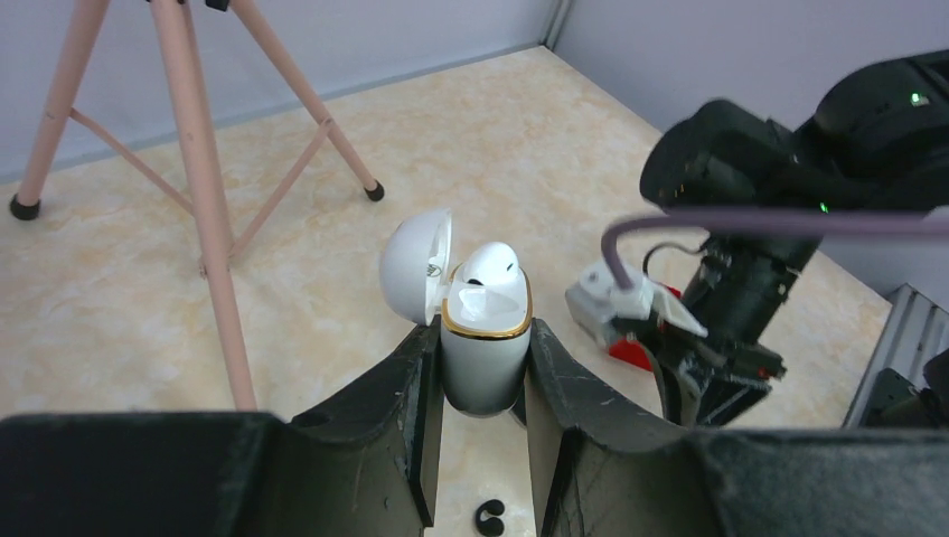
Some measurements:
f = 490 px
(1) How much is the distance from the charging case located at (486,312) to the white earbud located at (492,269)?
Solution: 12 mm
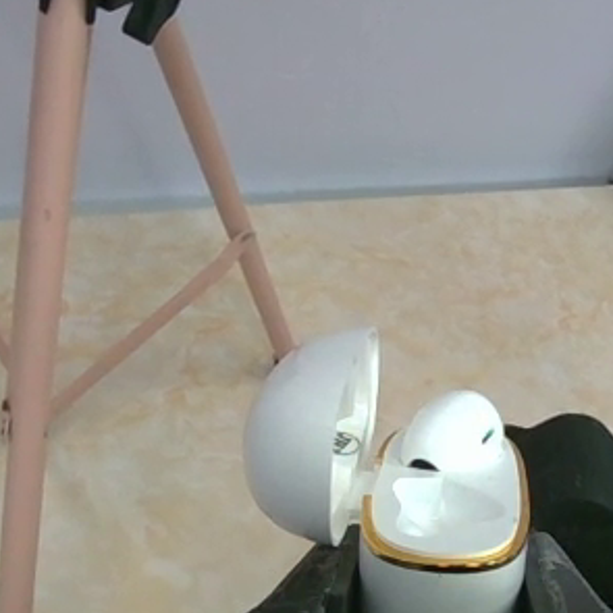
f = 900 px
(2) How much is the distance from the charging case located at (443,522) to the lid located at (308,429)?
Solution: 21 mm
